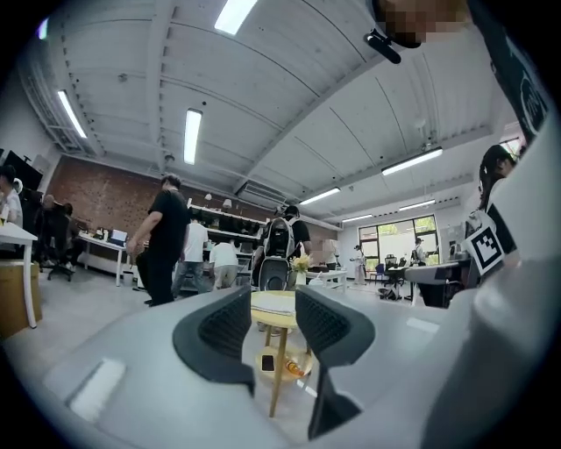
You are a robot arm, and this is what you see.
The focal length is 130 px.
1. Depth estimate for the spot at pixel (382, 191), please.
~3315 mm
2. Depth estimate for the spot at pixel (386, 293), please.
~2512 mm
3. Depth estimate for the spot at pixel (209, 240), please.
~2688 mm
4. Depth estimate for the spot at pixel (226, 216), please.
~2888 mm
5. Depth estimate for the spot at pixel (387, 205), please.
~3761 mm
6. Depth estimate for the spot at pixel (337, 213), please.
~5047 mm
